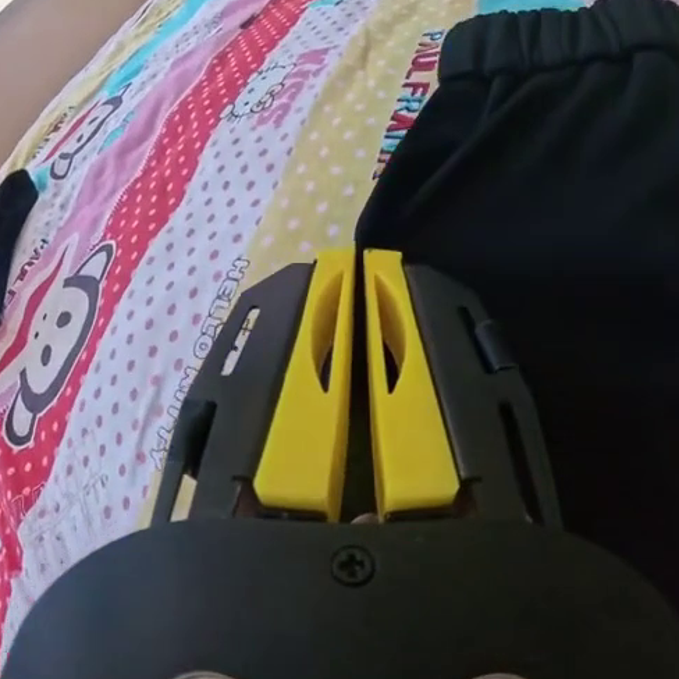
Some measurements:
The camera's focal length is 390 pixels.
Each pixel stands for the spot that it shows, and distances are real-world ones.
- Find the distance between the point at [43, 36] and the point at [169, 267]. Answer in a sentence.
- It comes to 129.7 cm.
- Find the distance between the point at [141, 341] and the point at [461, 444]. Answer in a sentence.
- It comes to 25.7 cm.
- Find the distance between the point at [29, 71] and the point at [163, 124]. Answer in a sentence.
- It comes to 103.4 cm.
